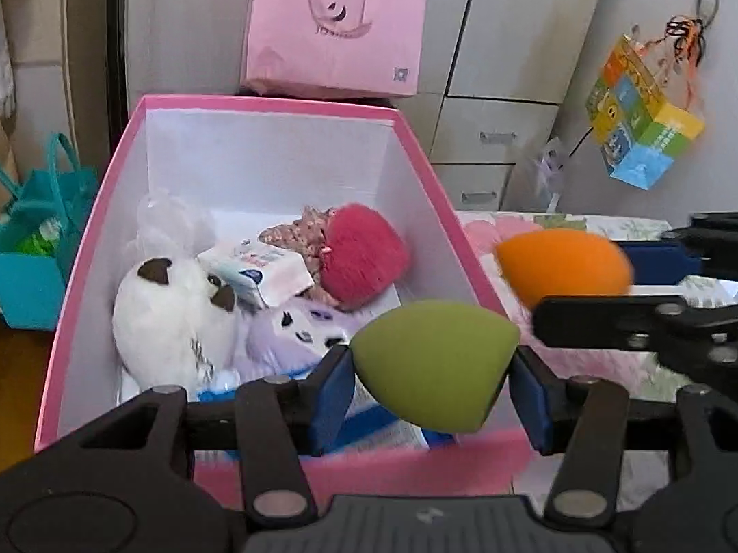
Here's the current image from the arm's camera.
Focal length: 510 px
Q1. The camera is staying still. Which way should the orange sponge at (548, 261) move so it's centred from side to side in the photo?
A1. left

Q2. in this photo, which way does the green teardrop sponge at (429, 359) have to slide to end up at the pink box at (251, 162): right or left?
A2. left

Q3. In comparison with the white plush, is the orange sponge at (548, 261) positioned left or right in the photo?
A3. right

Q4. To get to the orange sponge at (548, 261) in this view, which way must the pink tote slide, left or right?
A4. right

